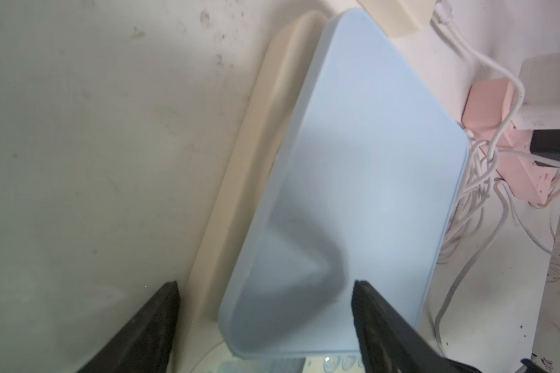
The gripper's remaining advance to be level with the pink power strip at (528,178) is 0.16 m.
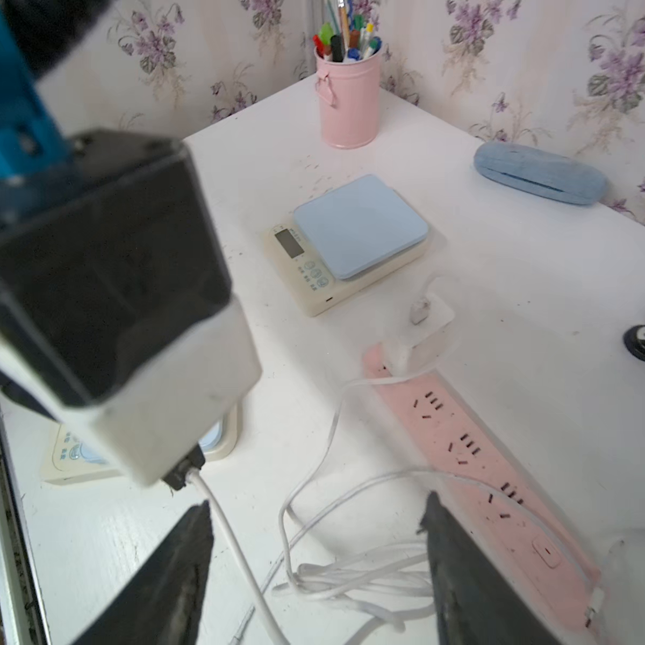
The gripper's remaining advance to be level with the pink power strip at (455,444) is 0.16 m.
